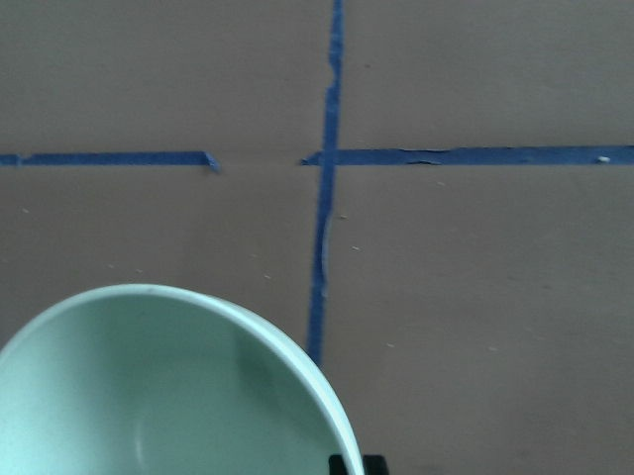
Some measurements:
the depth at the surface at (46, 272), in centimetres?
35.3 cm.
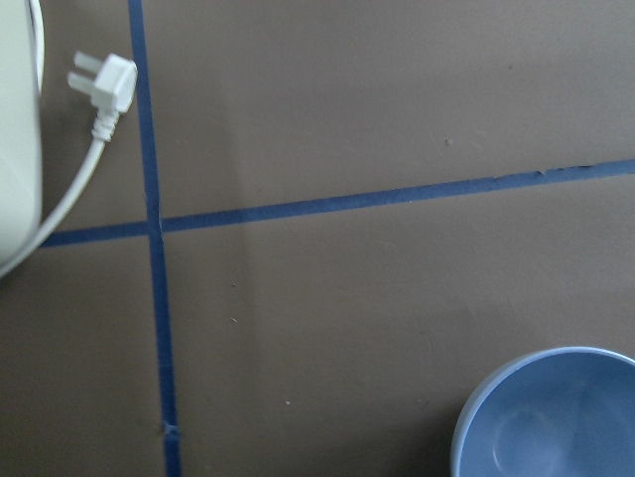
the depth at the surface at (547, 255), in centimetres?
30.7 cm.
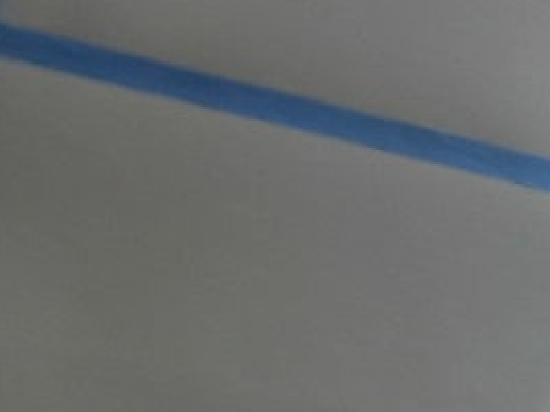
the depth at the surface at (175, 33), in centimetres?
27.0 cm.
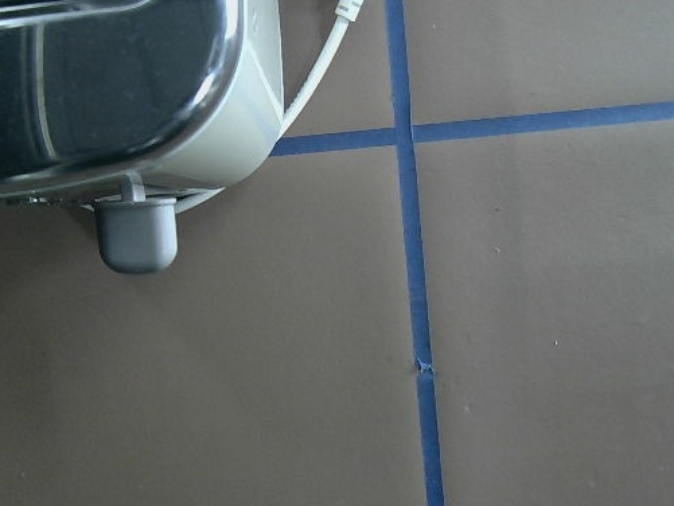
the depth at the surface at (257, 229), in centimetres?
35.1 cm.
